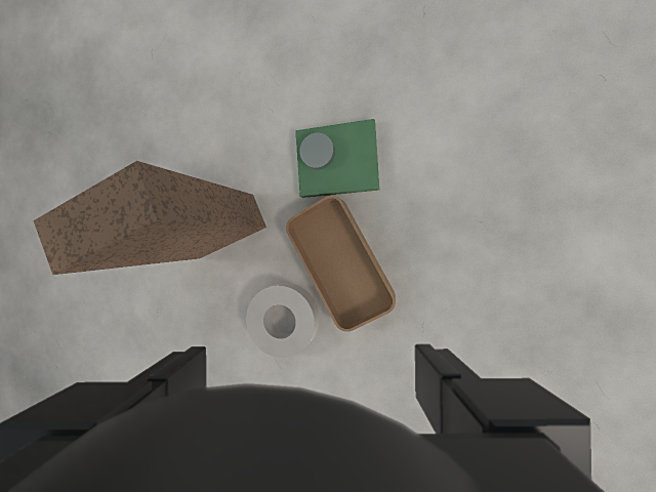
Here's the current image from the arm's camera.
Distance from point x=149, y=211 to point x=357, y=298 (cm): 18.6
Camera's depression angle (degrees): 77
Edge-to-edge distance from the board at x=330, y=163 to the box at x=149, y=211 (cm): 4.6
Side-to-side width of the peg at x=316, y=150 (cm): 3.1
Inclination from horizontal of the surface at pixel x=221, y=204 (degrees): 90
